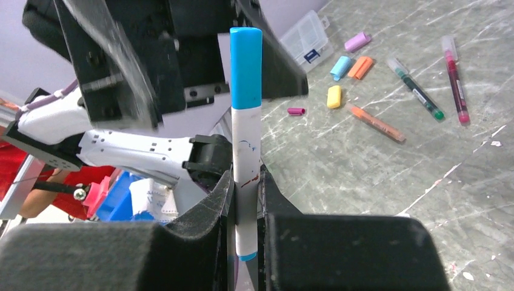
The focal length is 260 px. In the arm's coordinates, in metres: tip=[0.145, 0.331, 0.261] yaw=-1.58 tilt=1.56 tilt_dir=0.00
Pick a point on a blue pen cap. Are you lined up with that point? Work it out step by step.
Blue pen cap: at (343, 63)
Going straight down, the gripper lands at: (251, 177)
Gap right in the image ≈ 0.002 m
Gap up in the image ≈ 0.344 m
Image right, in the arm's axes = (cos(yaw), sin(yaw)) = (cos(-1.58), sin(-1.58)) = (-0.009, -1.000)
Image up, in the arm's axes = (-sin(yaw), cos(yaw)) = (1.000, -0.009)
Move = gap right × image right + gap up × image up = 0.002 × (-0.009, -1.000) + 0.344 × (1.000, -0.009) = (0.344, -0.005) m
Target = tip + move = (0.145, 0.331) + (0.344, -0.005) = (0.489, 0.326) m
Length of the move = √(0.344² + (-0.005)²) = 0.344 m
Lined up (within 0.02 m)? 0.344 ≥ 0.02, so no
